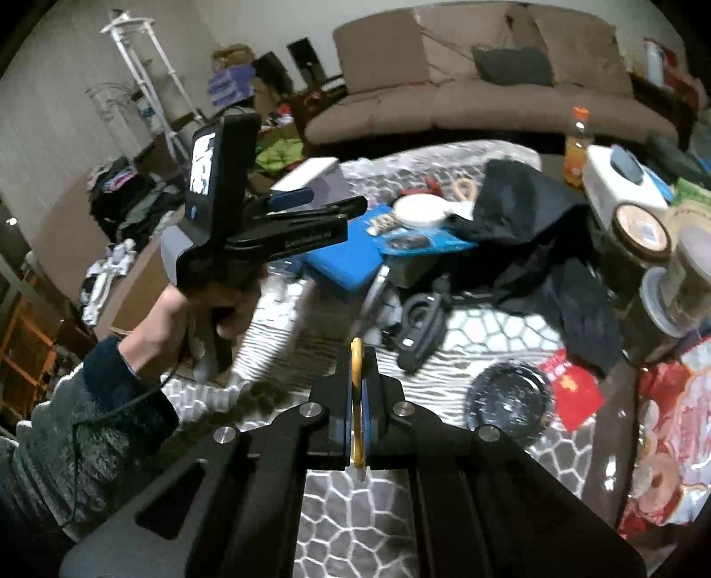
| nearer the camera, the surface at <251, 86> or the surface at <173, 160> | The surface at <173, 160>. |
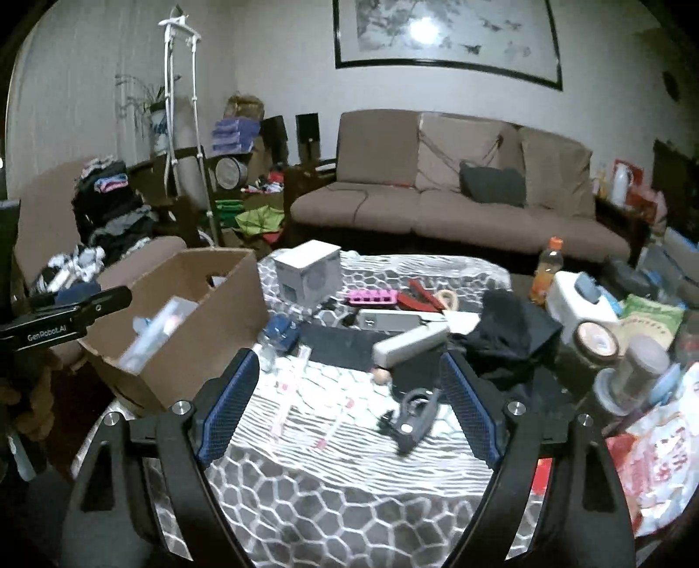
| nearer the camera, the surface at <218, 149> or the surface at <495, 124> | The surface at <495, 124>. |
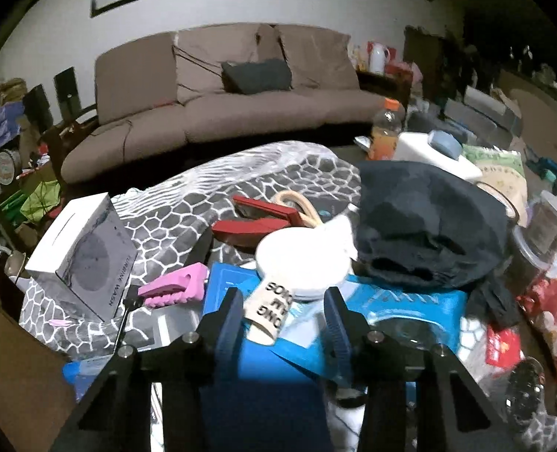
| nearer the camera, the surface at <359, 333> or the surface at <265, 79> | The surface at <359, 333>. |
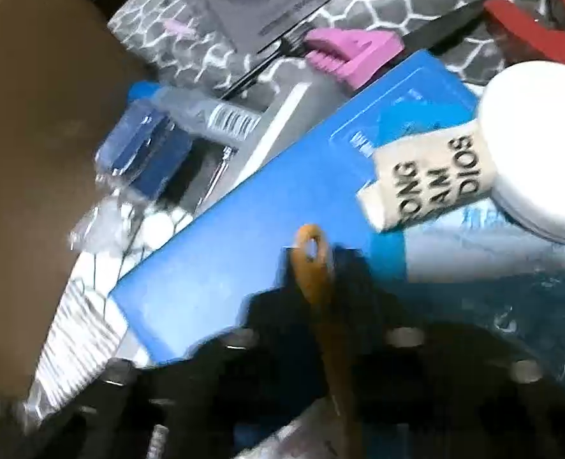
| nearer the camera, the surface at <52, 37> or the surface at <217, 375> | The surface at <217, 375>. |
